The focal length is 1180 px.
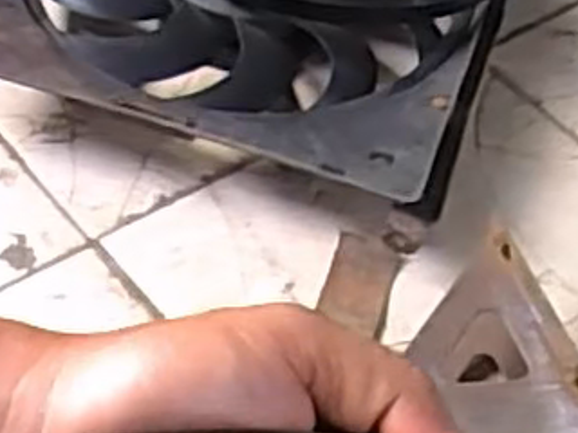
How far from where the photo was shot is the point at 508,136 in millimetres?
977

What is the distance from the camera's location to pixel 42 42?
91.3 centimetres

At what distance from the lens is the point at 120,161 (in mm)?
937

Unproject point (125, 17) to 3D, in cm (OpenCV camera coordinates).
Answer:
(-13.9, -17.0, 99.3)

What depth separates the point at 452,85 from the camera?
91.4cm

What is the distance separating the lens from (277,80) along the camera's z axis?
3.299 feet

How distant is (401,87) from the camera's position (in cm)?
93.0

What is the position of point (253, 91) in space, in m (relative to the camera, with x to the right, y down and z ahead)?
(-0.031, -0.108, 1.009)

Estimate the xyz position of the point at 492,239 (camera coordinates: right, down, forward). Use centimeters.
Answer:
(13.5, 1.5, 78.7)

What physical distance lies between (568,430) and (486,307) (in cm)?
10.2

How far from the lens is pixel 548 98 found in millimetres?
1009

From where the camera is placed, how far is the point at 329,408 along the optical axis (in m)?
0.28

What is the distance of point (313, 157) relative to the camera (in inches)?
33.84
